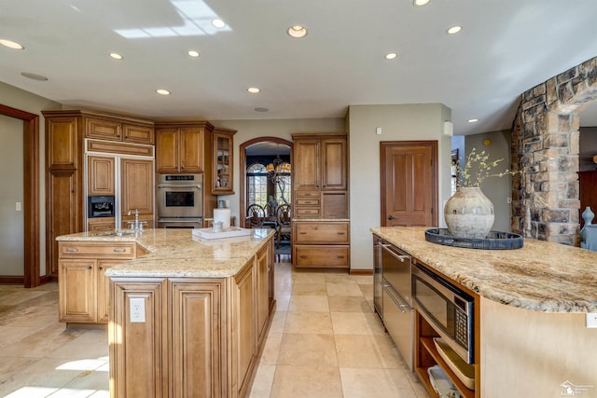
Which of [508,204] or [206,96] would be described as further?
[508,204]

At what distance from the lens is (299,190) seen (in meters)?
4.34

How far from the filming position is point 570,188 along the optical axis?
330cm

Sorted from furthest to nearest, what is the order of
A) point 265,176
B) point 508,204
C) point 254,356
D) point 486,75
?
1. point 265,176
2. point 508,204
3. point 486,75
4. point 254,356

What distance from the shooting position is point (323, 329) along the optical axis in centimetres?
234

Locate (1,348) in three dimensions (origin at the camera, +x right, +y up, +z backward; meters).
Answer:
(-2.39, -1.20, -2.06)

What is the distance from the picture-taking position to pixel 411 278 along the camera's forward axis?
5.34 ft

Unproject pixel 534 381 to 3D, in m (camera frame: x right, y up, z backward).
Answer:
(0.86, -0.66, -0.93)

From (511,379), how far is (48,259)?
510cm

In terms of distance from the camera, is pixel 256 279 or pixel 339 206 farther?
pixel 339 206

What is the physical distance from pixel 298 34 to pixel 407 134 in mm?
2428

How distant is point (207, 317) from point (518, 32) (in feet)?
10.5

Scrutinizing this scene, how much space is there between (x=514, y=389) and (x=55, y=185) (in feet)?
16.7

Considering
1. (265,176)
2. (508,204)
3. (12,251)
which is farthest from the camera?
(265,176)

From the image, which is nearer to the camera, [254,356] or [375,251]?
[254,356]

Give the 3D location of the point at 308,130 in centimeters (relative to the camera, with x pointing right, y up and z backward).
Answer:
(18, 124, -468)

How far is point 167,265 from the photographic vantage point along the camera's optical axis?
132 centimetres

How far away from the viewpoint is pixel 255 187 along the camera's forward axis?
29.9 ft

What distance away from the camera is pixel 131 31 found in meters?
2.18

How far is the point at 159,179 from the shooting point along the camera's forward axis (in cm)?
421

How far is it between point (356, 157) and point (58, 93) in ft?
14.1

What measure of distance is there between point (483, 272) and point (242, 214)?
13.6 feet

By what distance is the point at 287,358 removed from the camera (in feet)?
6.31
